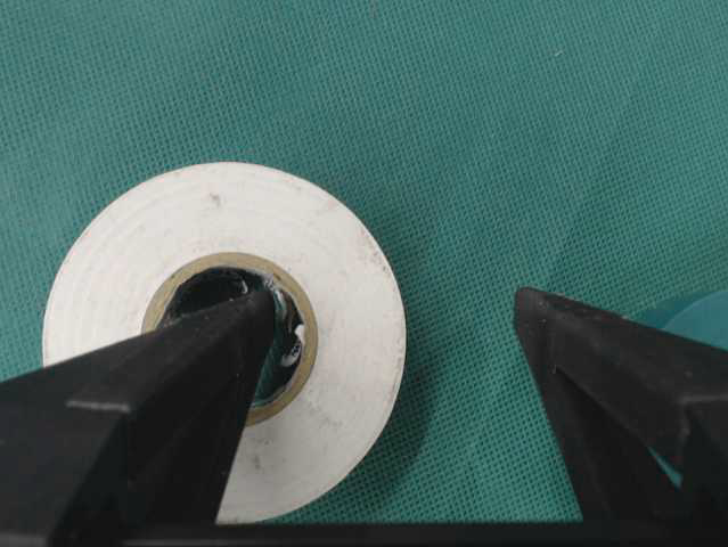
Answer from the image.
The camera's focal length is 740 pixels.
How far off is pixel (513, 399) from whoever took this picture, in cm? 18
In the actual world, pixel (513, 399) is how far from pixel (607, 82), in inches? 3
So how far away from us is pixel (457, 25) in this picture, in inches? 8
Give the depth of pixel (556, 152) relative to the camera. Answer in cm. 19
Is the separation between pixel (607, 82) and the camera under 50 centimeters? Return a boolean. true
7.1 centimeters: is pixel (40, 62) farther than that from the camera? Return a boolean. true
